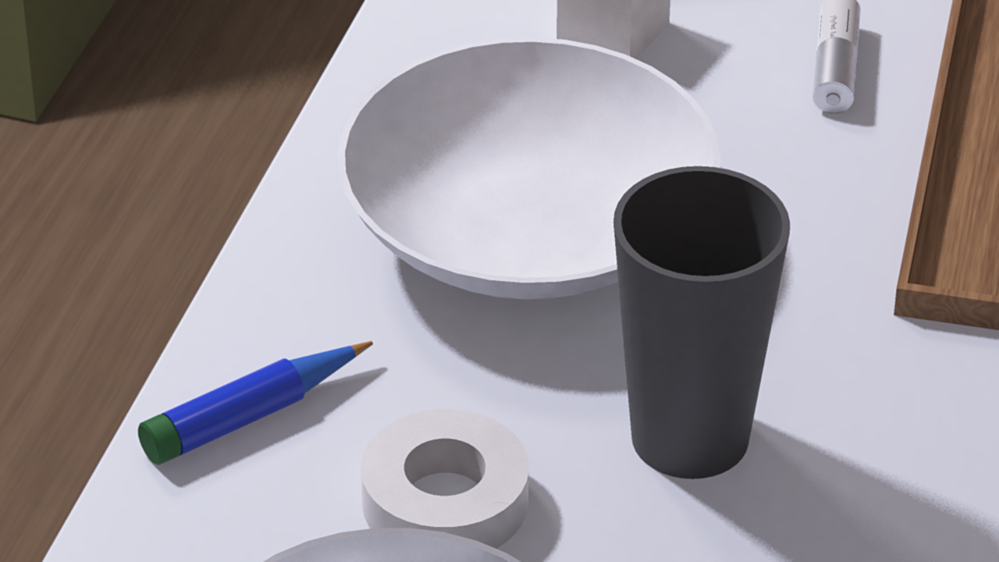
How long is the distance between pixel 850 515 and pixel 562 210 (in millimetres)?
210

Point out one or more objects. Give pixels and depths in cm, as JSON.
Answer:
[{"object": "bowl", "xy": [515, 161], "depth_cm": 156.7}, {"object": "cup", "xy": [697, 318], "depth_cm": 135.9}]

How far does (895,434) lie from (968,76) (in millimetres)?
233

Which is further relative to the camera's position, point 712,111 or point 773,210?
point 712,111

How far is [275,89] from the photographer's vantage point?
9.323 feet

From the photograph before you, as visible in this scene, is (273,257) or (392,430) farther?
(273,257)

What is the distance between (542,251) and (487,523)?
17.5 cm

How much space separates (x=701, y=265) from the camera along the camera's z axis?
1.42 metres

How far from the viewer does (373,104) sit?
1544 millimetres

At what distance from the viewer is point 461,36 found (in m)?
1.64

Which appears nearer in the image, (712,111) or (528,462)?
(528,462)

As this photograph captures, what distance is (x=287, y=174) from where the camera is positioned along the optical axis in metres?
1.57

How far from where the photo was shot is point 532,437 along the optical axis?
1444mm

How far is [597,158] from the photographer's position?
61.58 inches

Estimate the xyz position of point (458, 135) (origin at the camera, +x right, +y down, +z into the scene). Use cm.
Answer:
(-1.8, -6.3, 156.8)

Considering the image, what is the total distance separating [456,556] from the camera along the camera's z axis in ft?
4.40

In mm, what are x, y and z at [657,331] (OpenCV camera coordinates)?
(60, 19, 1371)

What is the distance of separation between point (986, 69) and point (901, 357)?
19.4 cm
